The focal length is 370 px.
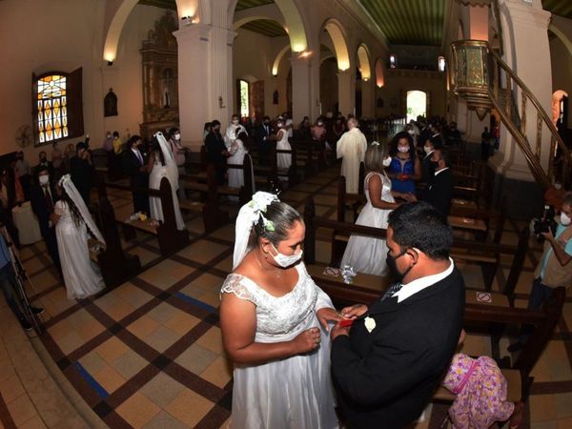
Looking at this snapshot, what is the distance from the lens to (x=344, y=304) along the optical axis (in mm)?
4176

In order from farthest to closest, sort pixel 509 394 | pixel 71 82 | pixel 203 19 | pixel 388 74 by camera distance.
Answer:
pixel 388 74
pixel 71 82
pixel 203 19
pixel 509 394

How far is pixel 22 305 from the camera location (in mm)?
4273

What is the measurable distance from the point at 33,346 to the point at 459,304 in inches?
170

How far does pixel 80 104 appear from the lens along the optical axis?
42.9ft

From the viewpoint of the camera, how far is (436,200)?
4555 millimetres

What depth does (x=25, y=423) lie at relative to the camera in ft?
9.78

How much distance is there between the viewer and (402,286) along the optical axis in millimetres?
1715

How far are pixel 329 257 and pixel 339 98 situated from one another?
1488 centimetres

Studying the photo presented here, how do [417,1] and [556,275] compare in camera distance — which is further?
[417,1]

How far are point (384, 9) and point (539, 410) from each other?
21.5 meters

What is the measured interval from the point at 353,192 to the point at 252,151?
5.76 meters

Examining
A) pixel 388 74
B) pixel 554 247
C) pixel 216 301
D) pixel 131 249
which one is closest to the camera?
pixel 554 247

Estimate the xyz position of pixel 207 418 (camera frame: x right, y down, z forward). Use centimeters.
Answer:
(-63, 164, 297)

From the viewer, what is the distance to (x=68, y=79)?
1261 cm

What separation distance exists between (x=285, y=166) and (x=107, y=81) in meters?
8.79

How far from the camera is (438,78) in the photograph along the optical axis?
3042 centimetres

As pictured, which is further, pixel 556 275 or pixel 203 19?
pixel 203 19

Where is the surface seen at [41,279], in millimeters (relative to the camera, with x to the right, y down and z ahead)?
(-3691, 986, 5570)

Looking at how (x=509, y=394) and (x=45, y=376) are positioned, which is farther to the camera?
(x=45, y=376)

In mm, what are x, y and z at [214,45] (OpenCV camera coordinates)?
(-1878, -4475, 9758)

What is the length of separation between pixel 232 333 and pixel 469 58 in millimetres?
6957

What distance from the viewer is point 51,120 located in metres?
12.3
